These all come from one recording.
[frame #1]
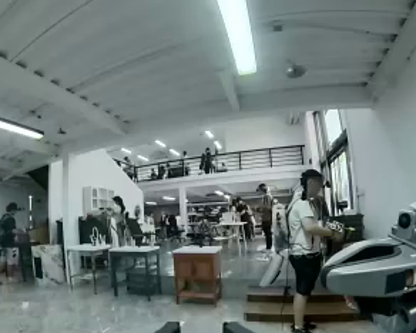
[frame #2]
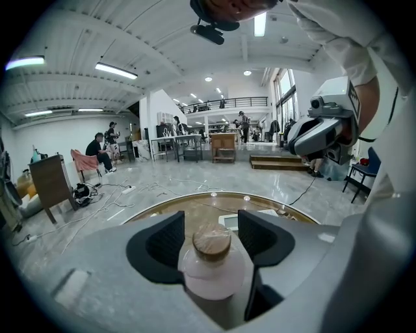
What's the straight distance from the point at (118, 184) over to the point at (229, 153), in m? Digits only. 2.63
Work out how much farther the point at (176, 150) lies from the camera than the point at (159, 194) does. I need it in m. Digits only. 1.74
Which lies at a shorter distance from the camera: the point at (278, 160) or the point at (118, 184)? point at (118, 184)
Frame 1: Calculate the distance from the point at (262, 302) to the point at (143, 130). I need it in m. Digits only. 3.16
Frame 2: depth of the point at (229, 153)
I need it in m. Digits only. 2.61
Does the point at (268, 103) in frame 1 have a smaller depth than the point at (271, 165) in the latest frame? no
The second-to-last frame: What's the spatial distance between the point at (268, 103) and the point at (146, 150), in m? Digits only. 4.63
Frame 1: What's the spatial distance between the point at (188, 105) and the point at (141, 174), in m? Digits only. 3.81
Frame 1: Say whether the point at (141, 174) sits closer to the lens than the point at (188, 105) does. no
